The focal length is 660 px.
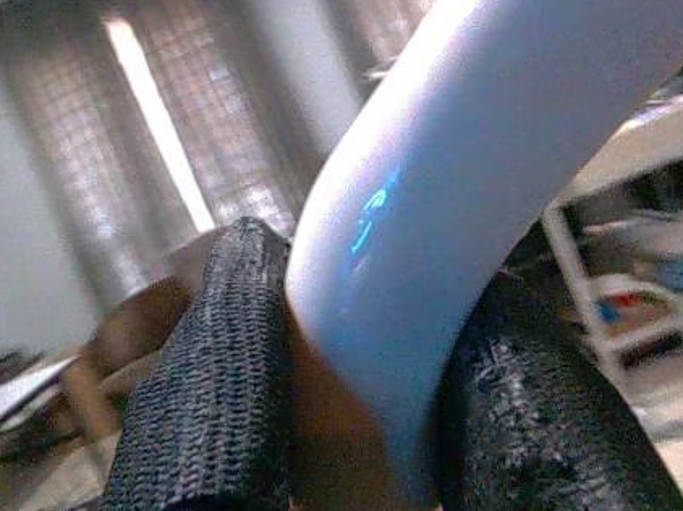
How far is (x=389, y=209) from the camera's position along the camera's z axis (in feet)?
0.222

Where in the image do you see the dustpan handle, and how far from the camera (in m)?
[504,130], 0.067 m

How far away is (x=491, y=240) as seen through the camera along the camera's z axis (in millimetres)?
70

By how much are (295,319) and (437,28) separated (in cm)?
3.5

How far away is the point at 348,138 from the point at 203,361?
0.030 meters

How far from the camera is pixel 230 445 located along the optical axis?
0.187 ft

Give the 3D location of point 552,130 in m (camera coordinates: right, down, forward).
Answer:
(0.022, -0.013, 0.069)

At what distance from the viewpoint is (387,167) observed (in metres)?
0.068

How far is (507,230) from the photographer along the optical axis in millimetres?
70

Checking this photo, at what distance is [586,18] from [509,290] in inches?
1.18

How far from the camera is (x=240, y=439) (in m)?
0.057

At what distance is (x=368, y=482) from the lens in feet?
0.247

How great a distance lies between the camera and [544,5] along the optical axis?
0.216 ft

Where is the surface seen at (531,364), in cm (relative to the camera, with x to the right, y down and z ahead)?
(1.8, 1.0, 6.5)
